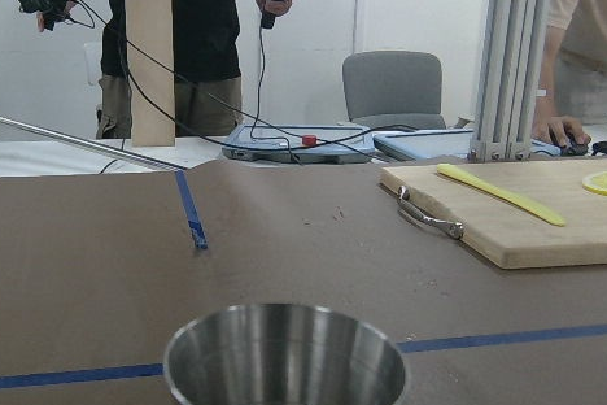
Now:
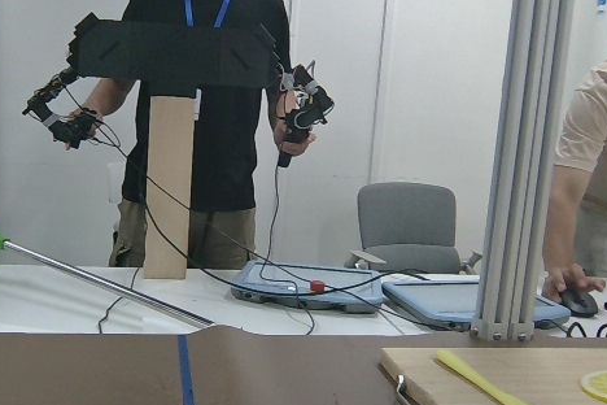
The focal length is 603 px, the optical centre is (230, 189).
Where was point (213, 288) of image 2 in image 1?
[204, 151]
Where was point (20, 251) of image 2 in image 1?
[3, 122]
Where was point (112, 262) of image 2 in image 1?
[99, 137]
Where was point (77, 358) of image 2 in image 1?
[75, 193]
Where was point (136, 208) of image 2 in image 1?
[118, 82]
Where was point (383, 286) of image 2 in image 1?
[374, 138]
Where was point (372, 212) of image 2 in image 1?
[358, 82]
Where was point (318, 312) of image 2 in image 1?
[311, 164]
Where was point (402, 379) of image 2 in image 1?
[405, 189]
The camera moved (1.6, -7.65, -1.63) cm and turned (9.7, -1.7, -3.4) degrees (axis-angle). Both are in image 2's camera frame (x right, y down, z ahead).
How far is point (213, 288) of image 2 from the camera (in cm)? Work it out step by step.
In image 1: (204, 151)
Lens distortion: small
Corrected for the turn = (204, 151) rotated by (-9.7, 1.7, 3.4) degrees = (221, 252)
Shift in y = 252 - 288 = -36 px
Pixels from centre = 252 - 189 = 63 px
Depth = (focal length · move down - pixels from centre · move ahead) / shift = (603 · (-7.65) - 63 · (-1.63)) / (-36) = (-4612.95 - (-102.69)) / (-36) = -4510.26 / (-36) = 125.3 cm
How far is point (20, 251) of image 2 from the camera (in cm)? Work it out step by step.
In image 1: (3, 122)
Lens distortion: small
Corrected for the turn = (3, 122) rotated by (-9.7, 1.7, 3.4) degrees = (26, 212)
Shift in y = 212 - 251 = -39 px
Pixels from centre = 212 - 189 = 23 px
Depth = (focal length · move down - pixels from centre · move ahead) / shift = (603 · (-7.65) - 23 · (-1.63)) / (-39) = (-4612.95 - (-37.49)) / (-39) = -4575.46 / (-39) = 117.3 cm
